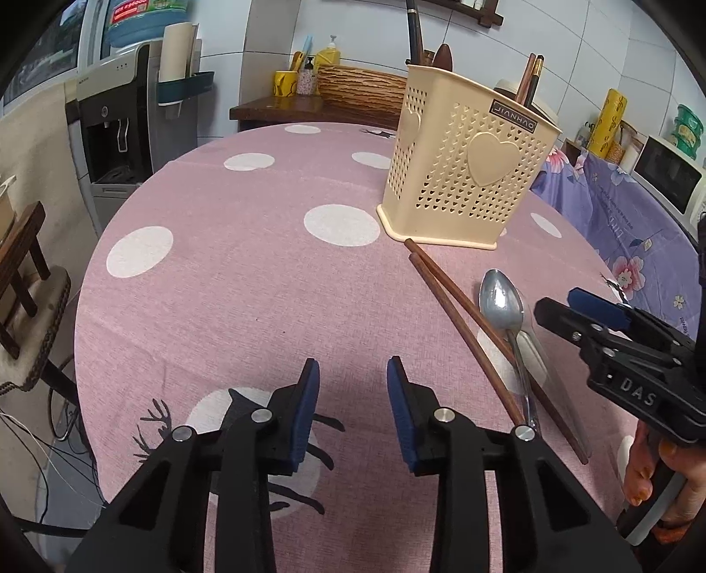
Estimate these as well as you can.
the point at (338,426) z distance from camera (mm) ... 124
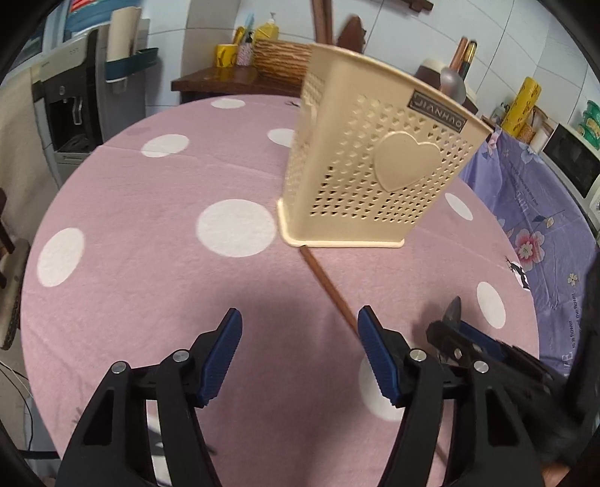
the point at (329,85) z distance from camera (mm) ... 93
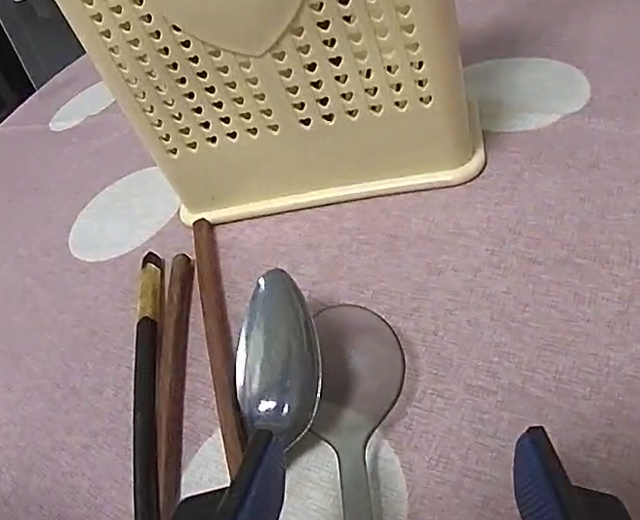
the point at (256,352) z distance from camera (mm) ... 160
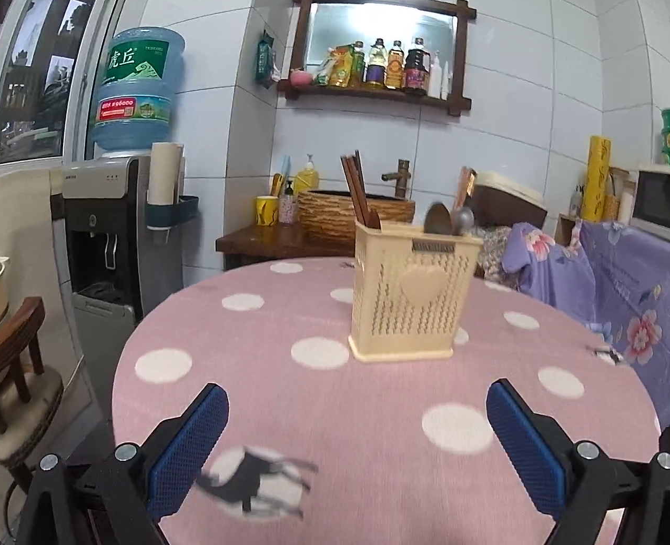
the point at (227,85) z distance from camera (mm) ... 841
